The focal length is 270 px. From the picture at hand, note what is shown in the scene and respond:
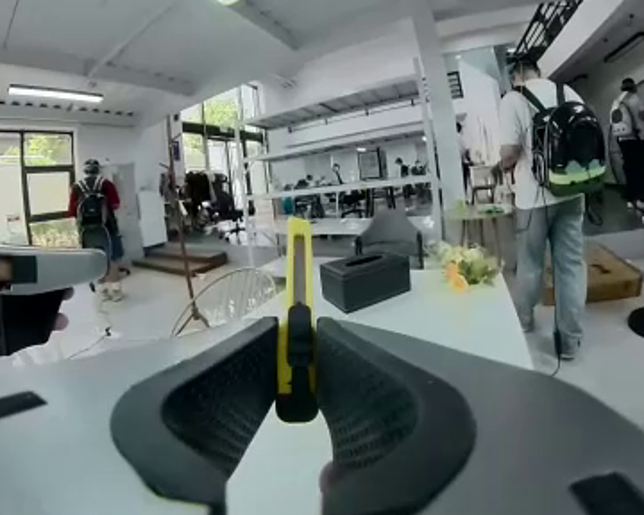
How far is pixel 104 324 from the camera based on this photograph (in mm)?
2226

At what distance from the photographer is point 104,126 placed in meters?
3.807

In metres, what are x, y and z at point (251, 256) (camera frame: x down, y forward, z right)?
(0.004, 2.987, -0.784)

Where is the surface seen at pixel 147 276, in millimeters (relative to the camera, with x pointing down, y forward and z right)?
(382, 3695, -2603)

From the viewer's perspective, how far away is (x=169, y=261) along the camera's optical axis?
13.136ft

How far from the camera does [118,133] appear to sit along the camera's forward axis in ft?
13.332

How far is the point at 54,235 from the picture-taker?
3577mm

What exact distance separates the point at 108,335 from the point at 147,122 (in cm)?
412.9

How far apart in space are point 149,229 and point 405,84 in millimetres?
4950

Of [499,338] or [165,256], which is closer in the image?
[499,338]

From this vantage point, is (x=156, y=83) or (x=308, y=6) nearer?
(x=308, y=6)

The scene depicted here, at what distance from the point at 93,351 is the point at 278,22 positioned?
3622 mm

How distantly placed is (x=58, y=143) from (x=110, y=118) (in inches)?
43.10

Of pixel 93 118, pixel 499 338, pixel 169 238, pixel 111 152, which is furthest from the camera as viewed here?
pixel 169 238

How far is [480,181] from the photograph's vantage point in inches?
177.60

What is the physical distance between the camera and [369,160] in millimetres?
4024

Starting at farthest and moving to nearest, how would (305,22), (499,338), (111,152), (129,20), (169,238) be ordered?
(169,238) → (111,152) → (305,22) → (129,20) → (499,338)

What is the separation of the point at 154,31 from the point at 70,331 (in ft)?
10.408

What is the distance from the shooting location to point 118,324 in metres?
2.253

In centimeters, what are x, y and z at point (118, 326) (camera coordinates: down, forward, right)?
(74.0, 222.2, -188.0)

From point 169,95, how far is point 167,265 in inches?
111.08

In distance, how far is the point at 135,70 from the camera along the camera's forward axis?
2.546 meters
